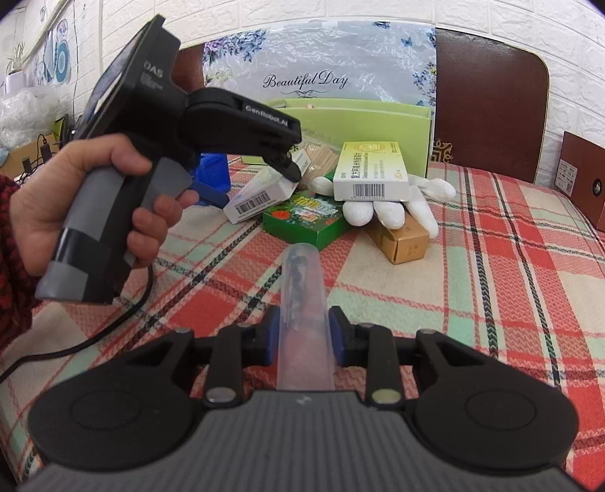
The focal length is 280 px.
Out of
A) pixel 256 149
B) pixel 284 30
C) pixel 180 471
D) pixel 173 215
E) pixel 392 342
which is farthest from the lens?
pixel 284 30

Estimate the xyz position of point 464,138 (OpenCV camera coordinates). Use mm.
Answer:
(275, -183, 399)

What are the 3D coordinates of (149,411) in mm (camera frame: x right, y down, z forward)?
(-32, 35, 45)

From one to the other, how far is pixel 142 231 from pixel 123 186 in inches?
1.11

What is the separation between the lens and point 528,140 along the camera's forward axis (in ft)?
1.12

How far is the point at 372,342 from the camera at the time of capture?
0.08m

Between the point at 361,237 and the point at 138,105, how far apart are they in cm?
19.6

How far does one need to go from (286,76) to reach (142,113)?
43.2 centimetres

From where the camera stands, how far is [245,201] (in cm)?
25.1

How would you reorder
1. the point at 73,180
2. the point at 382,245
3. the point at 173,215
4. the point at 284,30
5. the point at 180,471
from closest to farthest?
the point at 180,471 → the point at 73,180 → the point at 173,215 → the point at 382,245 → the point at 284,30

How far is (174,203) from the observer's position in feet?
0.53

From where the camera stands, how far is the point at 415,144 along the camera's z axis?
0.30 meters

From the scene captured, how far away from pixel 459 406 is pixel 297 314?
85mm

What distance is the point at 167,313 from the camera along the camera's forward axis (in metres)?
0.17

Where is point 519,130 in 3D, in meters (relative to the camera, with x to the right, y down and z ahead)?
(0.367, -0.195, 0.343)

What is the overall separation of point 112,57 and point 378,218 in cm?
100.7

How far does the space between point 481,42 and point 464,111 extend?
0.13 meters

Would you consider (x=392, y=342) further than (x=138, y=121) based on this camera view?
No

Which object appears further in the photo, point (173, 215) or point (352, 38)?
point (352, 38)

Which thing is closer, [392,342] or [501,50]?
[392,342]

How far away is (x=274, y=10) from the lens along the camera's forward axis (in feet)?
1.38

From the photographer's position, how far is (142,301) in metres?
0.17

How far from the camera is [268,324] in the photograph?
0.10 meters
